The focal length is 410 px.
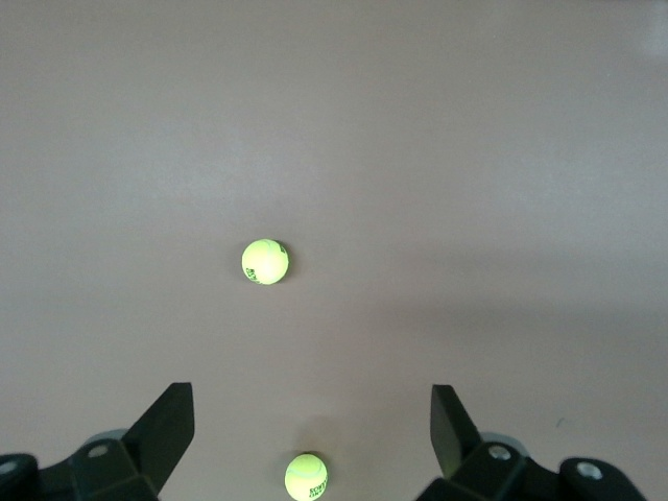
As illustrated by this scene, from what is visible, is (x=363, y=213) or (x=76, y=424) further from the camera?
(x=76, y=424)

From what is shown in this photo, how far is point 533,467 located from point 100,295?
0.697 meters

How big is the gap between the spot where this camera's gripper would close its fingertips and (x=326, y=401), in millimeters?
534

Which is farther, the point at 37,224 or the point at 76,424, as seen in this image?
the point at 76,424

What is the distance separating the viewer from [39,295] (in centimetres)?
65.5

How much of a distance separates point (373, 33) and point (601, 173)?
1.331 feet

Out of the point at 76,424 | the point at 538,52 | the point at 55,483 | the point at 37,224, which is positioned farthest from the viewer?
the point at 76,424

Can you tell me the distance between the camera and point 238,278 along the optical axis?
64.4 cm

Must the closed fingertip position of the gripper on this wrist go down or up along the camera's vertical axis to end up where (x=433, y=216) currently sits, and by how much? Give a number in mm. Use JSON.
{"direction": "up", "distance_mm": 122}

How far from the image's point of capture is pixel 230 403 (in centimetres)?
67.2

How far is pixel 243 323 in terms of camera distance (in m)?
0.654

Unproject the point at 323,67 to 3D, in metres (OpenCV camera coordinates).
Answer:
(-0.021, -0.280, 0.602)

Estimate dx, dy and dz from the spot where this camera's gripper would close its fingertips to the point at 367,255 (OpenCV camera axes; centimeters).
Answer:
(5.8, -6.2, 47.1)

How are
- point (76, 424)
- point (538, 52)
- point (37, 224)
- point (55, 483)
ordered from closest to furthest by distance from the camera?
point (55, 483) < point (538, 52) < point (37, 224) < point (76, 424)

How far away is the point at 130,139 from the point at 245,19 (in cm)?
25.2

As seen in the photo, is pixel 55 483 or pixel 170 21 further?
pixel 170 21

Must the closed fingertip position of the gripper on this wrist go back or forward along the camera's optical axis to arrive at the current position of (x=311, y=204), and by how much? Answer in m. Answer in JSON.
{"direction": "forward", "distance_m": 0.463}

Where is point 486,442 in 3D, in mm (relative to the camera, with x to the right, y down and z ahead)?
(43, 54, 116)

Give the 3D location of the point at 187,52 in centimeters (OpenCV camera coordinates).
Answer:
(-22.5, -30.4, 60.3)

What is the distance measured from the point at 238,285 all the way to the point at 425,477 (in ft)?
1.479

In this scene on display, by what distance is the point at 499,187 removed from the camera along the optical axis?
2.029 feet

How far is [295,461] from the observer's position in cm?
65.1

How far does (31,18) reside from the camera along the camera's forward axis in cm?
60.2

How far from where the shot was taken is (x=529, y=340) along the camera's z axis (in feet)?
2.123

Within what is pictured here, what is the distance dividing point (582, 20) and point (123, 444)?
74.5 centimetres

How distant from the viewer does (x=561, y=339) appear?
64.6 cm

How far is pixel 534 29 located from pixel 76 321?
2.775 ft
